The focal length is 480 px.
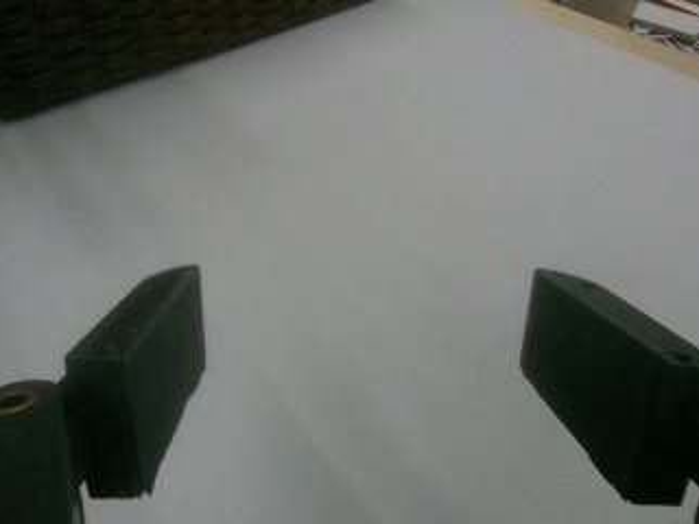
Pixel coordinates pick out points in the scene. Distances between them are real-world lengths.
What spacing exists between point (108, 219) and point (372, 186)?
0.145m

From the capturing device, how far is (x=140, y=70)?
0.332 m

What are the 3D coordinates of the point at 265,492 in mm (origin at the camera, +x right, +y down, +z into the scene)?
(-30, 81, 164)

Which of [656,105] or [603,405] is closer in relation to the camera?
[603,405]

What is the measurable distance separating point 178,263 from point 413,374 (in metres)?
0.123

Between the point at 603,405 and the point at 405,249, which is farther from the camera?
the point at 405,249

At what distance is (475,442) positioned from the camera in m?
0.181

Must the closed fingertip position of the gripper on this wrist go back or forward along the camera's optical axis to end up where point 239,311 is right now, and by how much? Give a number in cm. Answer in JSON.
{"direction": "forward", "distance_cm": 9.9}

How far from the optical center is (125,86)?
0.329 meters

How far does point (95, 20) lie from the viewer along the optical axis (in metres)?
0.294

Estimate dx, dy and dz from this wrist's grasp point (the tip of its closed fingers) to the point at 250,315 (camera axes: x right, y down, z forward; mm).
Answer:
(-46, 15, 97)

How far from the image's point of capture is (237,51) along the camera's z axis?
0.369m

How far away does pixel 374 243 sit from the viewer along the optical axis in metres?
0.242

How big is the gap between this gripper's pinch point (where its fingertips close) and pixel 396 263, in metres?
0.125

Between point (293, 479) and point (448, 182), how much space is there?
18.2 centimetres

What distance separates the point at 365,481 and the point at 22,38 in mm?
316

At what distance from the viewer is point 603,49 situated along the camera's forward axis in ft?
1.294

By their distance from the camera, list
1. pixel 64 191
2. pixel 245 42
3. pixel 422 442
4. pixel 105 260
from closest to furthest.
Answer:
1. pixel 422 442
2. pixel 105 260
3. pixel 64 191
4. pixel 245 42

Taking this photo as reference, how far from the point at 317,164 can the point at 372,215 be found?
52mm

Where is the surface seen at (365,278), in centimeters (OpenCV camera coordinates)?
(0.7, 0.8, 22.8)

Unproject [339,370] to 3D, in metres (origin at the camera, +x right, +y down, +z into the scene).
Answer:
(-0.004, 0.045, 0.196)

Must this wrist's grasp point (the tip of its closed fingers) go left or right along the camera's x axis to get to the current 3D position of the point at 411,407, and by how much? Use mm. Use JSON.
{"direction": "right", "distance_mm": 23}

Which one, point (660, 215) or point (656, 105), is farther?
point (656, 105)

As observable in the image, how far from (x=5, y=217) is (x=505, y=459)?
10.54 inches

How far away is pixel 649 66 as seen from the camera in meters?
0.379

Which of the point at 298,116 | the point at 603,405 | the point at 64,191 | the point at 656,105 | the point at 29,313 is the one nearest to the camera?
the point at 603,405

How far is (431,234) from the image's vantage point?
0.250 metres
